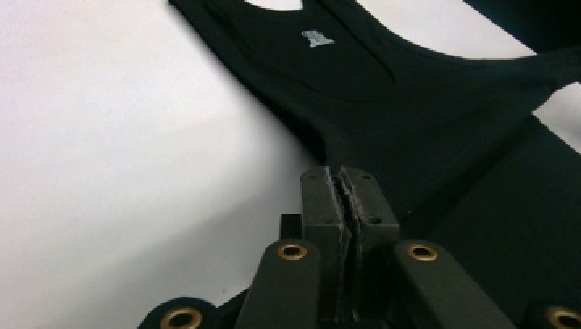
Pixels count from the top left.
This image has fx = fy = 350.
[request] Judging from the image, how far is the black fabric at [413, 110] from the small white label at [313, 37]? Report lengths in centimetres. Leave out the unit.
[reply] 11.9
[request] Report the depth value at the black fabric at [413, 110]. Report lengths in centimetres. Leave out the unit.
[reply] 27.7
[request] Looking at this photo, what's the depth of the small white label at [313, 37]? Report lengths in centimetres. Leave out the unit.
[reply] 32.9
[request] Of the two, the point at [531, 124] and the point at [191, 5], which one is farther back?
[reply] point at [531, 124]
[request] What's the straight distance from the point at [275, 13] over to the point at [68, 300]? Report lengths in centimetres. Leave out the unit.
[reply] 28.7
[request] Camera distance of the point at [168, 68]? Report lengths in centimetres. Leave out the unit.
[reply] 24.3
